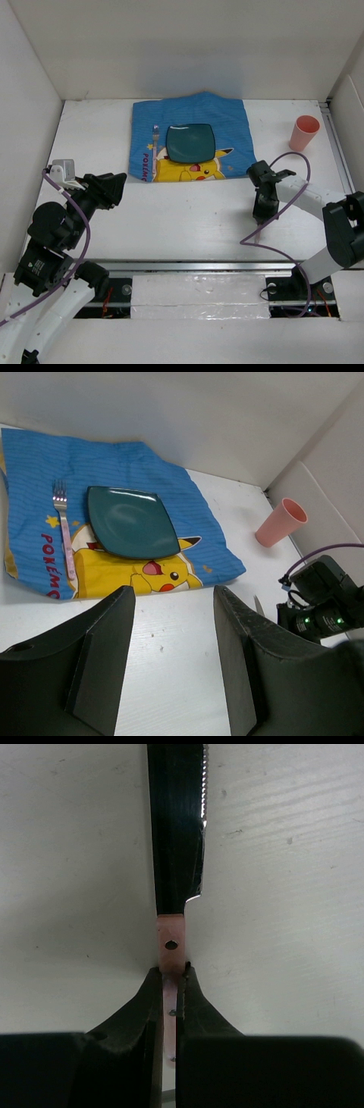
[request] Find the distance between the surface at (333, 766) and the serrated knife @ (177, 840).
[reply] Roughly 54 millimeters.
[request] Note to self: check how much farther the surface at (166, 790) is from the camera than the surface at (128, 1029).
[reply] About 21 millimeters further away.
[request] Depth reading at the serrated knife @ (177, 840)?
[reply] It's 106 millimeters away.
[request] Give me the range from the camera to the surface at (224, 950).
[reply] Maybe 145 millimeters.
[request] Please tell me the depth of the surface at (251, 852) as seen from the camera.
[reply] It's 115 millimeters away.
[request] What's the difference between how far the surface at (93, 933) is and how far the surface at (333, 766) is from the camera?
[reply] By about 35 millimeters.
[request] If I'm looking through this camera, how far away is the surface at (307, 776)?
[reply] Roughly 100 millimeters from the viewpoint.
